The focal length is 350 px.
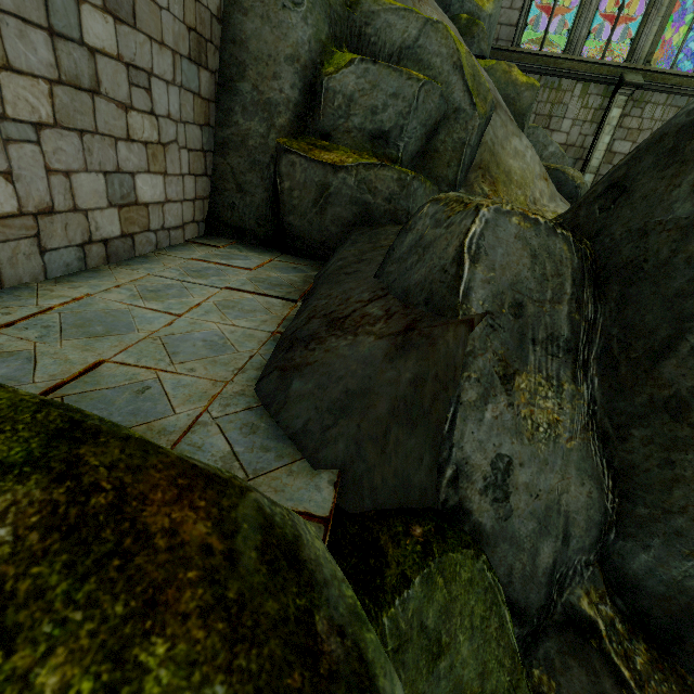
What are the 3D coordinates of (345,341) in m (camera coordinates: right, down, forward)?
(-0.01, -0.04, 2.12)

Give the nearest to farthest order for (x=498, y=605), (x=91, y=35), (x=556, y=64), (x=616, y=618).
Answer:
(x=498, y=605), (x=616, y=618), (x=91, y=35), (x=556, y=64)

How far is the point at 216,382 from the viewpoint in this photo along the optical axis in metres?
2.15

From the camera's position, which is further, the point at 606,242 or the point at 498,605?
the point at 606,242

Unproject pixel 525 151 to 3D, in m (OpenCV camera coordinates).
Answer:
(3.67, -4.03, 7.15)

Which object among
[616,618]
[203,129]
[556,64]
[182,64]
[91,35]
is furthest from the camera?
[556,64]

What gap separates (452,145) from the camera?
238 inches

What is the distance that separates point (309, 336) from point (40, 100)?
2.95 meters

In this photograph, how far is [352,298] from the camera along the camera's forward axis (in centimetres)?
270

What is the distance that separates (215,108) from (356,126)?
2.14 m

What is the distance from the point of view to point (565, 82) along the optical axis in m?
12.5

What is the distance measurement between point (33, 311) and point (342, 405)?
2.45 meters

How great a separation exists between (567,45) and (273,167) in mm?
13780

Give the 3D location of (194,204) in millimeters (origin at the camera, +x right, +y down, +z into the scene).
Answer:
(-2278, -2132, 5188)

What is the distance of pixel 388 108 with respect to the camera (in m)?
5.14

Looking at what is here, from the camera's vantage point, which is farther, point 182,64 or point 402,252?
point 182,64

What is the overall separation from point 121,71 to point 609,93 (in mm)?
16004

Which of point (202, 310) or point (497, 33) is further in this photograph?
point (497, 33)

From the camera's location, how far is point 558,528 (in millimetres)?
1768

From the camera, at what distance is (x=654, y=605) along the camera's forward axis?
6.05 ft

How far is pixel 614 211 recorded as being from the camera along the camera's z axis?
2.12 metres

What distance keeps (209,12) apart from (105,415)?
5644 mm

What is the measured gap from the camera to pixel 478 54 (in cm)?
960
